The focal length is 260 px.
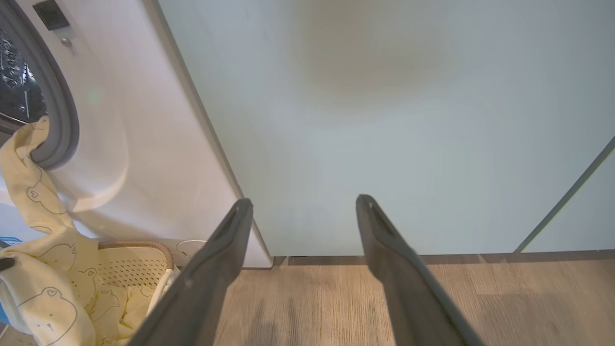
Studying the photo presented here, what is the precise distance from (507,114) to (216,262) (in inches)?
10.89

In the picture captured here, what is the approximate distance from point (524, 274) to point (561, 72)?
0.423 m

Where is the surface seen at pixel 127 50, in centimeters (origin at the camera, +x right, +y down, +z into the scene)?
(-14.9, -10.1, 20.2)

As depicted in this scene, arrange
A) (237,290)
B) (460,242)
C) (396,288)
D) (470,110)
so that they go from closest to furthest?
1. (396,288)
2. (470,110)
3. (460,242)
4. (237,290)

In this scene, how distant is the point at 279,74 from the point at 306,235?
0.262 meters

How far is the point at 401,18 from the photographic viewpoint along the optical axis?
0.587ft

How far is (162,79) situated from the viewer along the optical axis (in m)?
0.220

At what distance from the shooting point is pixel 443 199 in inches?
12.67

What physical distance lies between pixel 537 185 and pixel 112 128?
0.506m

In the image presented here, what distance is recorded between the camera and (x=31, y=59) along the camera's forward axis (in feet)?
0.745

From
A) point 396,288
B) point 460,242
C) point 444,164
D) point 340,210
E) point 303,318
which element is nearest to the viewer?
point 396,288

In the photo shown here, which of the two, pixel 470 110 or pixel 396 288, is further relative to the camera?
pixel 470 110

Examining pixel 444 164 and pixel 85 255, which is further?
pixel 85 255

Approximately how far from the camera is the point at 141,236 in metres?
0.429

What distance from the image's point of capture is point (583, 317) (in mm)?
396

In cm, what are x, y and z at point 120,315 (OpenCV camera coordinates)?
(-35.5, 27.1, 46.3)

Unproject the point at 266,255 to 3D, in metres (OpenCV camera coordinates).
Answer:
(-0.074, 0.152, 0.463)

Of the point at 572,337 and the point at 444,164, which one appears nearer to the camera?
the point at 444,164

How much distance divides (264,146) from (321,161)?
0.216 ft

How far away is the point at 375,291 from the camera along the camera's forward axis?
46.7cm

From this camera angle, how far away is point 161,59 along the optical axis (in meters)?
0.207

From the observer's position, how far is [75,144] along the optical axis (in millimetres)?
311

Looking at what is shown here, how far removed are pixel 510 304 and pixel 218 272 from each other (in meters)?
0.557
